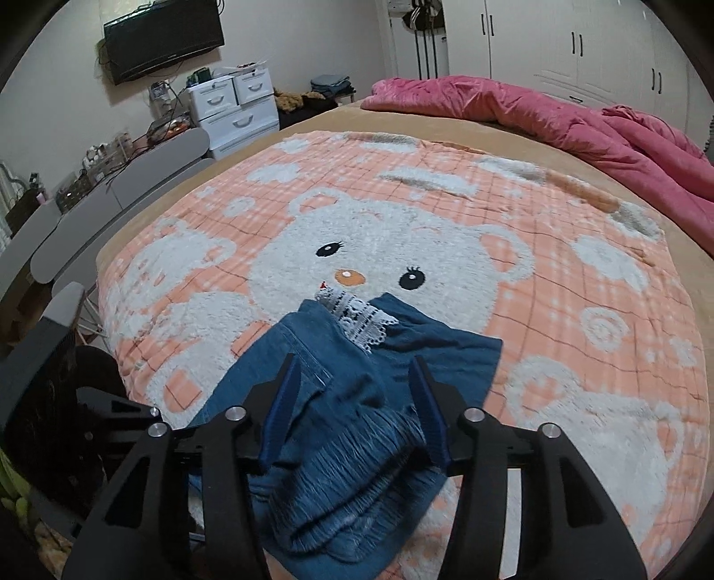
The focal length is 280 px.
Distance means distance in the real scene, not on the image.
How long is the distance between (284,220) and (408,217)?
0.188m

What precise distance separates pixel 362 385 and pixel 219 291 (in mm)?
240

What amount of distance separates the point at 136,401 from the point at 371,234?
1.205 feet

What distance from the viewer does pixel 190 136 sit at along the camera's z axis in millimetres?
1076

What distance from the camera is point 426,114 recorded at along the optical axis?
2.745 ft

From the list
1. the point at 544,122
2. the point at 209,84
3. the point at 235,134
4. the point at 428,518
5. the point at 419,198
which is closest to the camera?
the point at 428,518

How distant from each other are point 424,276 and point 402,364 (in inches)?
4.79

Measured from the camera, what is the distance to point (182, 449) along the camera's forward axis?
6.1 cm

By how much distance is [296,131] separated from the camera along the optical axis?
79.7 cm

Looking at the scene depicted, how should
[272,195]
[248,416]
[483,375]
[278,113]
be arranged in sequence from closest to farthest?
[248,416] → [483,375] → [272,195] → [278,113]

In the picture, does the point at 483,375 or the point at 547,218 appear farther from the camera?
the point at 547,218

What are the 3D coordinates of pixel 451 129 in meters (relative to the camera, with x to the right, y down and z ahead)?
(0.291, -0.495, 0.680)

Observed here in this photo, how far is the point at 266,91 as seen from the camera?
4.280ft

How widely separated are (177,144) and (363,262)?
4.553 ft

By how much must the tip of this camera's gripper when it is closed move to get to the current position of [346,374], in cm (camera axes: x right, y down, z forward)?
(-0.6, 1.3, 3.3)

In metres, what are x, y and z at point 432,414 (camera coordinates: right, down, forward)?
(0.026, 0.041, 0.084)

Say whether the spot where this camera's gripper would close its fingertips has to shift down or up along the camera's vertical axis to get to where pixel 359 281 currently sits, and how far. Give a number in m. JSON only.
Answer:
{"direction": "up", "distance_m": 0.050}

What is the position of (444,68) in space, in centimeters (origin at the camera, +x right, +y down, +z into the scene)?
(100.9, -254.6, 217.4)

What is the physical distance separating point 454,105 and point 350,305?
0.944m

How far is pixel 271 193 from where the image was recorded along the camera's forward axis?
472mm

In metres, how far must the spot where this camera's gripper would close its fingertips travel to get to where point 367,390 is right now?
0.035

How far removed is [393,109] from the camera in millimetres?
883

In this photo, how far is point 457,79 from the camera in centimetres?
73.2

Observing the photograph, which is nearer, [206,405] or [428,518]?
[428,518]

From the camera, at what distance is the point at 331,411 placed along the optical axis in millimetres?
150

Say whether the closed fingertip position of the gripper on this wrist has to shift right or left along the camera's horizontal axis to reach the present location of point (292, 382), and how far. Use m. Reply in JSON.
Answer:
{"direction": "left", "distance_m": 0.027}

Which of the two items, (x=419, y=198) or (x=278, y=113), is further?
(x=278, y=113)
